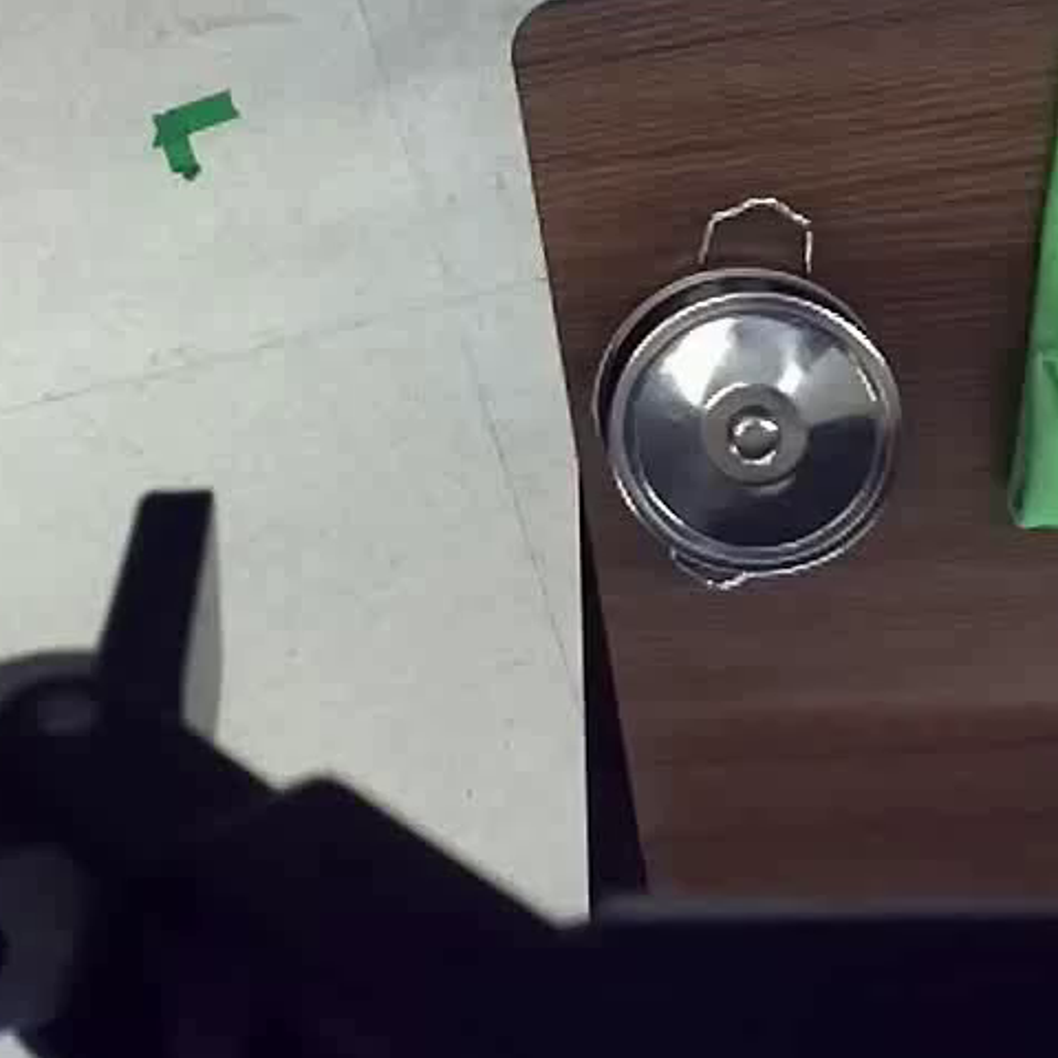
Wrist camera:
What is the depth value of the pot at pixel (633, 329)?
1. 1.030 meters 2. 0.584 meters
2. 0.584 meters
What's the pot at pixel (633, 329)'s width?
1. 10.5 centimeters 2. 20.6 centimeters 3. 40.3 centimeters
1. 10.5 centimeters
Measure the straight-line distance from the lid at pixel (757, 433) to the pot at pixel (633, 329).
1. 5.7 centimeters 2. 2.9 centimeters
1. 5.7 centimeters
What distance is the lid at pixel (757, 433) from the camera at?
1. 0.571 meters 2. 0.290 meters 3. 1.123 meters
1. 0.571 meters
